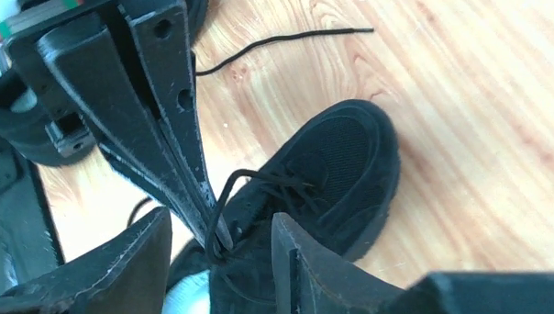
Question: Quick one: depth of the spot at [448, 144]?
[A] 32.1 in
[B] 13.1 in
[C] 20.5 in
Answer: [B] 13.1 in

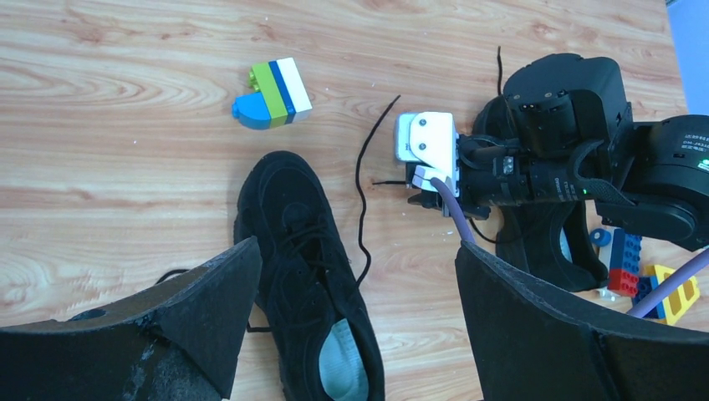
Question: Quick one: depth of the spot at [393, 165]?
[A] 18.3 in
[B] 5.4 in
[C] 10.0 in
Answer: [A] 18.3 in

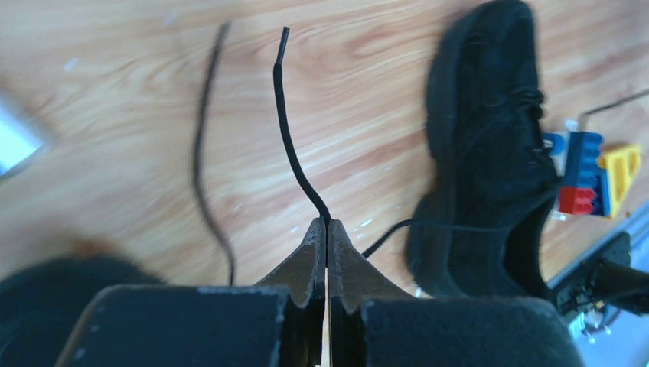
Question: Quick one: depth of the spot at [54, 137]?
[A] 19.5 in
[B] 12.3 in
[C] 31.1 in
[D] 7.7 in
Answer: [D] 7.7 in

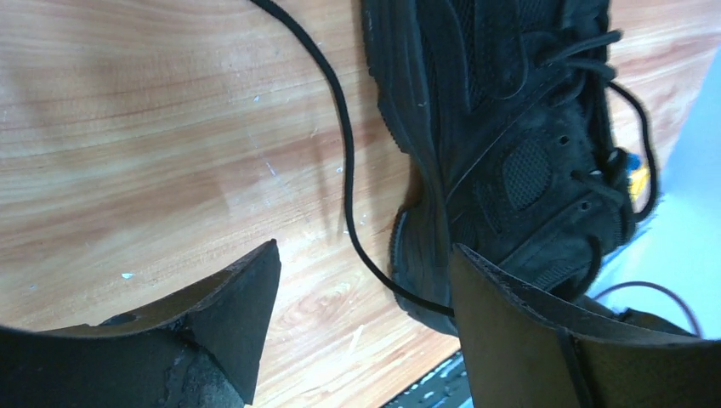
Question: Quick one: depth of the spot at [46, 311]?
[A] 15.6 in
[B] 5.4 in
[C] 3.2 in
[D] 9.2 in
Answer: [B] 5.4 in

